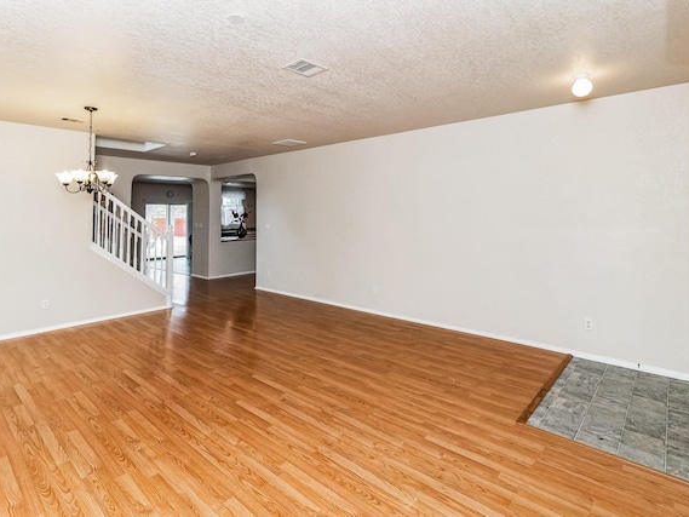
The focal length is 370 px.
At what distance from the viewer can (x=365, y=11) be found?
85.5 inches

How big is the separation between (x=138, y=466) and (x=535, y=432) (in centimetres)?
260

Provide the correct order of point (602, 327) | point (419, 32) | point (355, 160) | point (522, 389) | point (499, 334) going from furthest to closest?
1. point (355, 160)
2. point (499, 334)
3. point (602, 327)
4. point (522, 389)
5. point (419, 32)

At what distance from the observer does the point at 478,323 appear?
15.7 feet

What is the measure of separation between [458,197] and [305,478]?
12.6 ft

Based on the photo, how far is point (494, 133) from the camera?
4.50 metres

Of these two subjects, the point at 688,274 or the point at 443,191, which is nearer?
the point at 688,274

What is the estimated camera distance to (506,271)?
4512mm

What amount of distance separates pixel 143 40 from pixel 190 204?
9831 mm

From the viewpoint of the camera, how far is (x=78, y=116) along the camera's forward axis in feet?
14.3

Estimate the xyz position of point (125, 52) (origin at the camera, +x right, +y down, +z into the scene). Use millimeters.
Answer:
(-1584, -1488, 2686)

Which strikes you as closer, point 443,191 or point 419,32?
point 419,32

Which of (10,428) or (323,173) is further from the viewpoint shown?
(323,173)

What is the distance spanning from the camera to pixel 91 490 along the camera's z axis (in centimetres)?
201

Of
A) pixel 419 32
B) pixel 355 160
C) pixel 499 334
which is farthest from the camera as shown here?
pixel 355 160

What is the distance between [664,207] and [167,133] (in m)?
5.97

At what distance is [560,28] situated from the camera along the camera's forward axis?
7.87 feet

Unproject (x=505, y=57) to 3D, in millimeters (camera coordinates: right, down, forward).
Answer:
(1225, -1529, 2822)

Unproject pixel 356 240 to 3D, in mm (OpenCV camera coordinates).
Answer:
(198, -297, 6066)

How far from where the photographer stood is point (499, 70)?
10.1 feet

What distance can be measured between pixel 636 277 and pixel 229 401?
4.02 meters

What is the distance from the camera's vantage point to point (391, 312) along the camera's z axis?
18.6 feet

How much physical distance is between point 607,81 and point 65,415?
5.28 metres
